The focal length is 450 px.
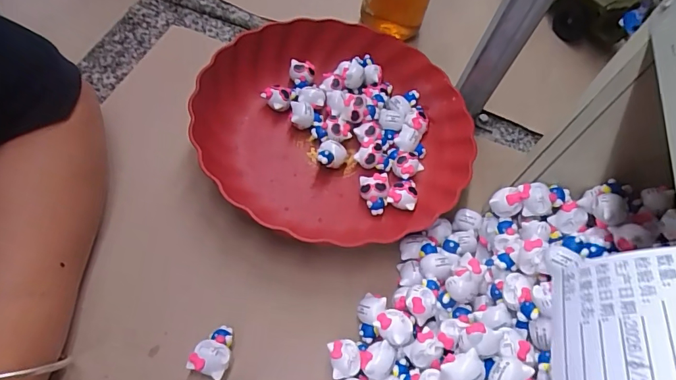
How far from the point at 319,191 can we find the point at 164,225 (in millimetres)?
131

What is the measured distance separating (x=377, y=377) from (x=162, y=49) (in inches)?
14.53

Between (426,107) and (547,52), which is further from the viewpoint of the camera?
(547,52)

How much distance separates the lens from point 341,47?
1.493 ft

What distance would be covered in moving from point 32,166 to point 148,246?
0.093 m

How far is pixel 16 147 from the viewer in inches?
11.61

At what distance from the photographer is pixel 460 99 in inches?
17.06

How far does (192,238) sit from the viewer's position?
0.355 metres

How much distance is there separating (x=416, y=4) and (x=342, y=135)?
19.9 cm

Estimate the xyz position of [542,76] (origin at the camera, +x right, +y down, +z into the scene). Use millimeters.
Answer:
(312, -174, 670)

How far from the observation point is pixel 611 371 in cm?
11.2

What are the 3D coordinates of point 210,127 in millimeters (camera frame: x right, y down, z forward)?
(-111, -54, 391)

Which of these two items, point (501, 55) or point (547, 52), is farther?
point (547, 52)

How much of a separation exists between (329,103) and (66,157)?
225 millimetres

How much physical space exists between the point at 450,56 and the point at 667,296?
529mm

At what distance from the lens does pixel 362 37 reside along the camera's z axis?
0.457 metres

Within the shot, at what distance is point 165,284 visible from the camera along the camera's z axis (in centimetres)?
33.6

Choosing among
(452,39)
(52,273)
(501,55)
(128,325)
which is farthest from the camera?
(452,39)

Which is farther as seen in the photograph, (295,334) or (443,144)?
(443,144)

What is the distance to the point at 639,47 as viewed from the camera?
24.6 cm

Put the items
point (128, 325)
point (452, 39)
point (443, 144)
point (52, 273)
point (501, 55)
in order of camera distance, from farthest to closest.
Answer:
point (452, 39), point (443, 144), point (501, 55), point (128, 325), point (52, 273)

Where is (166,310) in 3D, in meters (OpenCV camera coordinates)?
(-0.124, 0.087, 0.329)

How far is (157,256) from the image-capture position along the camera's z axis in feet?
1.123
